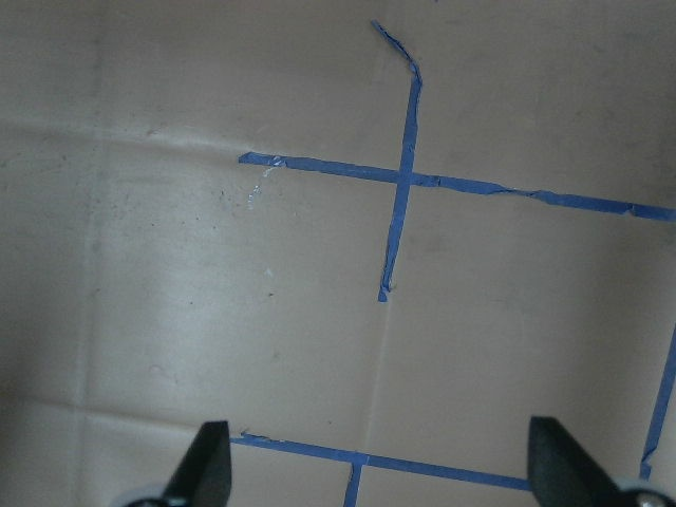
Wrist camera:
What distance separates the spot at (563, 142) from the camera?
Maybe 37.9 centimetres.
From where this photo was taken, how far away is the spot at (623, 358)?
Looks like 39.9 centimetres.
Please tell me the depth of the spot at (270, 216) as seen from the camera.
Roughly 40.0 centimetres from the viewpoint.
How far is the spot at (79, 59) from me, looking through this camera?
I'd estimate 39.2 centimetres.
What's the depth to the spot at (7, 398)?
About 43.6 centimetres.
